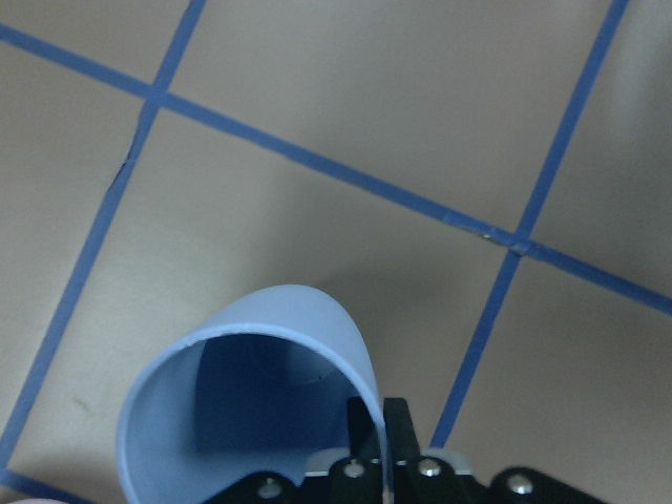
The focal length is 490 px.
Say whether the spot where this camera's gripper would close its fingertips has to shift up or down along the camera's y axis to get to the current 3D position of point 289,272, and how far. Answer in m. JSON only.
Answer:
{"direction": "up", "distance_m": 0.046}

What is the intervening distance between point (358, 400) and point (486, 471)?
0.622 ft

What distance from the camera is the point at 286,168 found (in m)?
0.30

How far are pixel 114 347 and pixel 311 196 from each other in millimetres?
148

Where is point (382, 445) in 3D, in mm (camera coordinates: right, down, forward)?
(12, 52, 133)

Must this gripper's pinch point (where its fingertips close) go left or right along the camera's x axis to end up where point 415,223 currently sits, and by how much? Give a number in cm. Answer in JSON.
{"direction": "right", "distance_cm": 3.5}

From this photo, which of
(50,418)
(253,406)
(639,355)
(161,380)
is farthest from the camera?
(639,355)

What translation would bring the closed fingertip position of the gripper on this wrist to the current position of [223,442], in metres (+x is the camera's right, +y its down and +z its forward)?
(-0.059, 0.019, 0.038)

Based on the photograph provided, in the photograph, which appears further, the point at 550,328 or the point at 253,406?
the point at 550,328

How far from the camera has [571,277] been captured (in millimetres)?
307

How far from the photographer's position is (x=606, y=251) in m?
0.31

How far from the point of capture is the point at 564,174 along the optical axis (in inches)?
12.12

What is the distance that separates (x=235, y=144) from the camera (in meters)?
0.30

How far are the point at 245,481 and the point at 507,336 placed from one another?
0.23 metres

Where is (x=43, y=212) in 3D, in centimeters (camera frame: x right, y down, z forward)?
(-17.7, -2.5, 29.1)

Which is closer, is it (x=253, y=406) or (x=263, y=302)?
(x=263, y=302)

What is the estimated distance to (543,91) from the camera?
30.8 centimetres

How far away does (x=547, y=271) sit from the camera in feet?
1.00

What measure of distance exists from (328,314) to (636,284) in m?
0.22

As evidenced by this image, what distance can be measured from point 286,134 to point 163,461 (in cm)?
19.8

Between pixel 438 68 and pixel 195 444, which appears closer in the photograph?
pixel 195 444

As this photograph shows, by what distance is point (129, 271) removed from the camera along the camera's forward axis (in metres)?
0.29

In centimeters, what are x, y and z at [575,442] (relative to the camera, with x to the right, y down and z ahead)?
(14.8, 11.8, 30.4)

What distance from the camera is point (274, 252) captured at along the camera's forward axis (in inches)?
11.70

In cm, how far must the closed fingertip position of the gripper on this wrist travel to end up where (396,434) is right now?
2.9

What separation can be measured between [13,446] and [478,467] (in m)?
0.28

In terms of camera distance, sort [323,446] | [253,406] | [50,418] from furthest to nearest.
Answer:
1. [50,418]
2. [253,406]
3. [323,446]
